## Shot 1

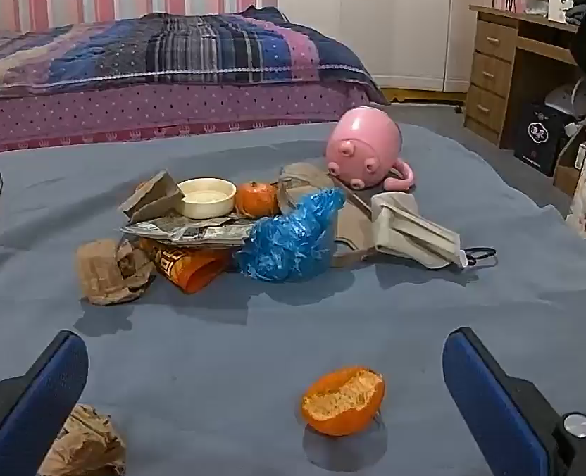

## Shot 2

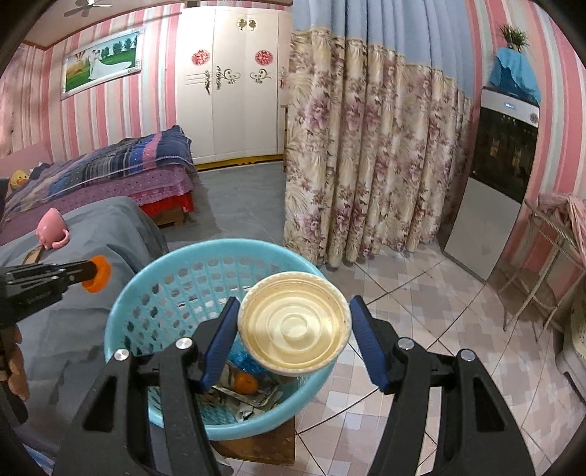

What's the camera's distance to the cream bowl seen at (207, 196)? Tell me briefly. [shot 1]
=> Approximately 0.409 metres.
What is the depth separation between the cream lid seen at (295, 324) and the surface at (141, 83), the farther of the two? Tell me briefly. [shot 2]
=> By about 1.792 metres.
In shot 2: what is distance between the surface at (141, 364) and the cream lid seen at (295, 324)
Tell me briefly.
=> It comes to 0.078 metres.
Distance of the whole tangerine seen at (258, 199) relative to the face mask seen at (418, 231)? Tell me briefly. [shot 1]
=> approx 0.142 metres
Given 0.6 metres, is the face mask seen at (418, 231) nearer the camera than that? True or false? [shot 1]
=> true
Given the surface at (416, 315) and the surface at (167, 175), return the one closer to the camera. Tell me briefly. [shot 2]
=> The closer one is the surface at (416, 315).
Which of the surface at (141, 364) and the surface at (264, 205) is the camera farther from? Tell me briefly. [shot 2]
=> The surface at (264, 205) is the farther one.
